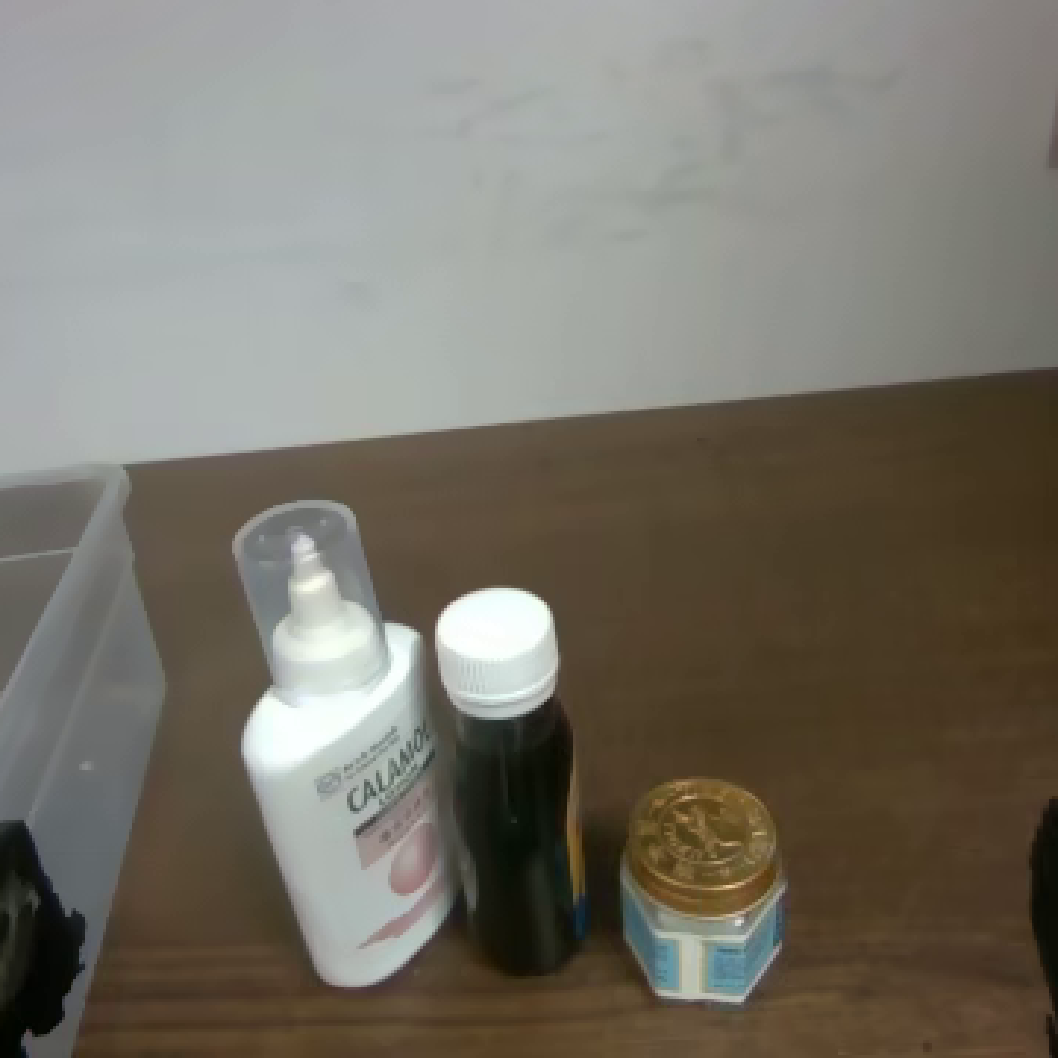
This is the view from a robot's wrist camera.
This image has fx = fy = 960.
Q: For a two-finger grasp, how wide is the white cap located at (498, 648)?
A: 0.028 m
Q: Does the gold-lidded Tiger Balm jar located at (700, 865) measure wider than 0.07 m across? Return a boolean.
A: false
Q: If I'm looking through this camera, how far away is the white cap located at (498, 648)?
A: 0.228 m
